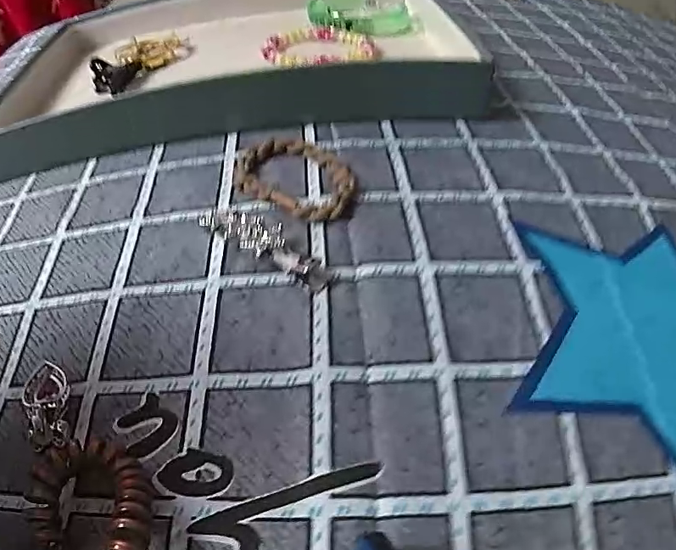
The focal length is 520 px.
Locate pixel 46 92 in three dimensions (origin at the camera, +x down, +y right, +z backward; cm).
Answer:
(-15.3, -20.6, -33.9)

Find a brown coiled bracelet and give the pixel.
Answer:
(95, 543)

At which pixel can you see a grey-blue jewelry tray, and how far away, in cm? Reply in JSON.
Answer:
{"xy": [239, 102], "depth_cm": 25.2}

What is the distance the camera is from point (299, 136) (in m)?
0.260

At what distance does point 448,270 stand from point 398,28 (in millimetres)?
239

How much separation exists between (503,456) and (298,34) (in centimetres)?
30.5

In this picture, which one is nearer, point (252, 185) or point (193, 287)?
point (193, 287)

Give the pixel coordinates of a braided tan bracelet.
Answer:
[298, 178]

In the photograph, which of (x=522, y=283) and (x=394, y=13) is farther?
(x=394, y=13)

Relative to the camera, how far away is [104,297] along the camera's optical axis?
0.190 m

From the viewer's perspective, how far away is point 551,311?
179mm

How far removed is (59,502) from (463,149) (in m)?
0.228

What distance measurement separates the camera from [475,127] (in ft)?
0.860

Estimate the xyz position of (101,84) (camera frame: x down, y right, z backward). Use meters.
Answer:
(-0.139, -0.148, -0.316)

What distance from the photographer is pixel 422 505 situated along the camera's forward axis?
13.2 centimetres

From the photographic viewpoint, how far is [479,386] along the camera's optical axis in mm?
158

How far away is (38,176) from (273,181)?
142mm

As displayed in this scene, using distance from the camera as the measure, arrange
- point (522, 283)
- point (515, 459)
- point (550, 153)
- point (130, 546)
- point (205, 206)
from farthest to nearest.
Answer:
point (550, 153), point (205, 206), point (522, 283), point (515, 459), point (130, 546)

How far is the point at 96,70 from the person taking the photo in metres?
0.305

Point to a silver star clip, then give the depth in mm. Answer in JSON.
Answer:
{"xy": [265, 238], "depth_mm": 199}

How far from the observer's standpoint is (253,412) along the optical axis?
15.3cm
